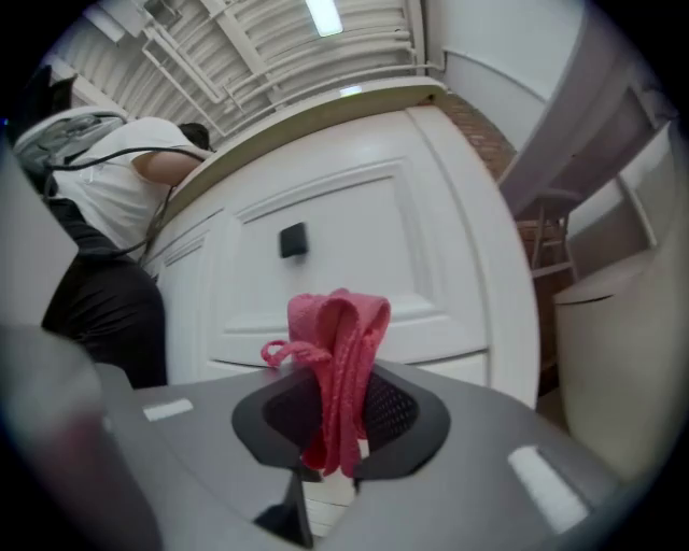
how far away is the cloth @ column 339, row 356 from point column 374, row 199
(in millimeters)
The direct distance between point column 374, row 199 and the cloth @ column 339, row 356 works out to 137 mm.

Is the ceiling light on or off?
On

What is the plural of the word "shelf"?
The plural of "shelf" is "shelves".

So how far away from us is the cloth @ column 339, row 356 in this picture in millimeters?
From where the picture was taken, the cloth @ column 339, row 356 is about 81 mm away.

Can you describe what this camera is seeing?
A grey gripper with black fingertips is in front of white panelled cabinetry, with a pinkish-red cloth between its fingers. A person in a white top and dark trousers is on the left, wearing a backpack. Above are a white ceiling with pipes and a bright light.

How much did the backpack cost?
Can't tell from the photo

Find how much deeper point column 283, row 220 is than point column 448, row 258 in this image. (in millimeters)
Taking point column 448, row 258 as the reference, point column 283, row 220 is farther away by 56 mm.

